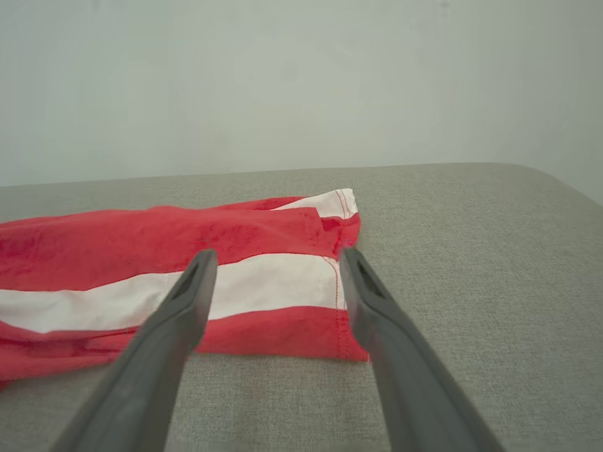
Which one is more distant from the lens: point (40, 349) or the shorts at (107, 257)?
shorts at (107, 257)
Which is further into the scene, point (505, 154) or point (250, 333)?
point (505, 154)
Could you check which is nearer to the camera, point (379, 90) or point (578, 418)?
point (578, 418)
